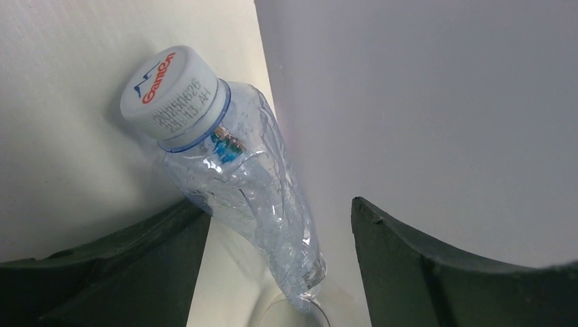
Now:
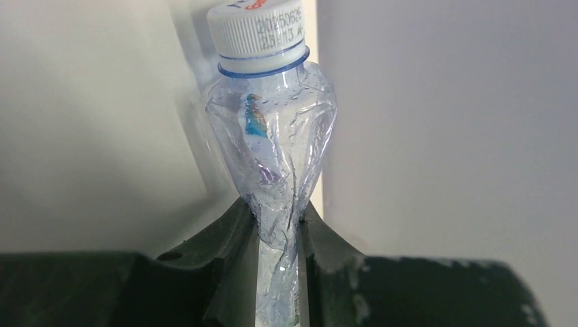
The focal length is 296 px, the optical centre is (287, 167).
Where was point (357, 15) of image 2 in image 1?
[311, 69]
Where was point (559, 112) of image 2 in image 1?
[545, 179]
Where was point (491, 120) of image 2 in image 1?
[468, 183]
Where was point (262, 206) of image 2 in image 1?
moved
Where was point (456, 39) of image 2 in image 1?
[417, 96]
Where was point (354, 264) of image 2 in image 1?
on the gripper
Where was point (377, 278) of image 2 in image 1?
on the gripper
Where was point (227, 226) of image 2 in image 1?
on the gripper
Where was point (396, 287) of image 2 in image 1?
on the gripper
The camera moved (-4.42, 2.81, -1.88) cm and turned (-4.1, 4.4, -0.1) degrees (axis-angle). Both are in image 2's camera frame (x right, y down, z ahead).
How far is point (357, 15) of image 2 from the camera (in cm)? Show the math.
Same point in image 1: (311, 69)
Lens distortion: small
Corrected for the turn = (311, 69) rotated by (4.1, -4.4, 0.1) degrees = (289, 45)
Parallax in x = 289 - 357 = -68 px
Pixels from centre = 289 - 287 = 2 px
Depth = (focal length × move right - pixels from centre × move ahead) / parallax = (296 × (-4.42) - 2 × (-1.88)) / (-68) = (-1308.32 - (-3.76)) / (-68) = -1304.56 / (-68) = 19.2 cm
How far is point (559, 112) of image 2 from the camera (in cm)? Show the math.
Same point in image 1: (545, 179)
Lens distortion: small
Corrected for the turn = (545, 179) rotated by (4.1, -4.4, 0.1) degrees = (507, 158)
Parallax in x = 507 - 559 = -52 px
Pixels from centre = 507 - 287 = 220 px
Depth = (focal length × move right - pixels from centre × move ahead) / parallax = (296 × (-4.42) - 220 × (-1.88)) / (-52) = (-1308.32 - (-413.6)) / (-52) = -894.72 / (-52) = 17.2 cm
